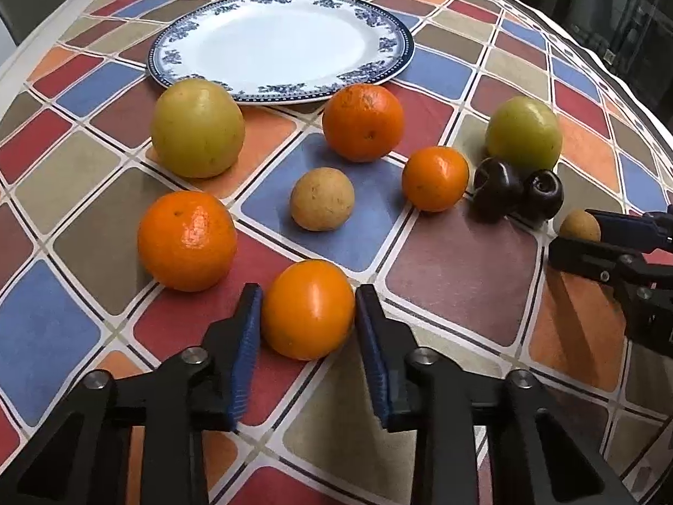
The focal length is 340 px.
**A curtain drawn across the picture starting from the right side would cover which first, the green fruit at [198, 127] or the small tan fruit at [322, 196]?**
the small tan fruit

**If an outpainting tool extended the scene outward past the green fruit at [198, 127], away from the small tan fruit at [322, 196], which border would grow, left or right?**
left

